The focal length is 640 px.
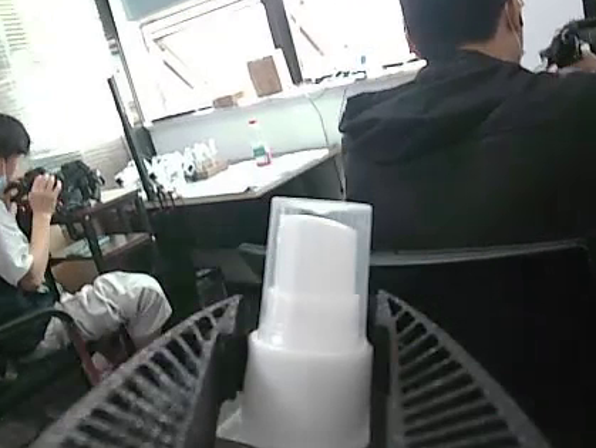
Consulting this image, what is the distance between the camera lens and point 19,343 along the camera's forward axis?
5.890 feet

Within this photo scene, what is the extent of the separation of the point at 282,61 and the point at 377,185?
1.896 meters

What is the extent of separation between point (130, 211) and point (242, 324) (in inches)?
88.90

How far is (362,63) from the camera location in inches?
95.98

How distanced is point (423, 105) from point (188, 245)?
5.645 ft

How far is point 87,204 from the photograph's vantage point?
2122mm

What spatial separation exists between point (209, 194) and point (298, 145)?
0.593m

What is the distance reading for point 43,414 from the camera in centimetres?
233.9

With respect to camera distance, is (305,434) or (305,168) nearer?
(305,434)

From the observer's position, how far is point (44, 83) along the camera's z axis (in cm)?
305.8

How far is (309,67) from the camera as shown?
8.446ft

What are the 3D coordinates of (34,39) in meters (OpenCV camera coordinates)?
(-1.244, -0.875, 3.024)

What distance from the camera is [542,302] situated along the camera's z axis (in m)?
0.661

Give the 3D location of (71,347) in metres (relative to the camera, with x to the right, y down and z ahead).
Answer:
(-0.654, 0.357, 1.889)

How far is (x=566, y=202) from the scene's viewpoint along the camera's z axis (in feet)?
2.342

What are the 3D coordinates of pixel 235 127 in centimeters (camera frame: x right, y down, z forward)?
(-27.7, -42.9, 283.3)

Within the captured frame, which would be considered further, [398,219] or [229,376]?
[398,219]

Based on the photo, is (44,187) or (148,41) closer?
(44,187)

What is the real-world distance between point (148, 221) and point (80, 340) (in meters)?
0.546

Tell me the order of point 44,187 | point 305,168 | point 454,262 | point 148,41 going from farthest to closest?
1. point 148,41
2. point 305,168
3. point 44,187
4. point 454,262

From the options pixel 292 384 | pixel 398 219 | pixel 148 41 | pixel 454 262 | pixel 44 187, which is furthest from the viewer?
pixel 148 41

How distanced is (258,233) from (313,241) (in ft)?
7.196

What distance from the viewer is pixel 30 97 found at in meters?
3.018
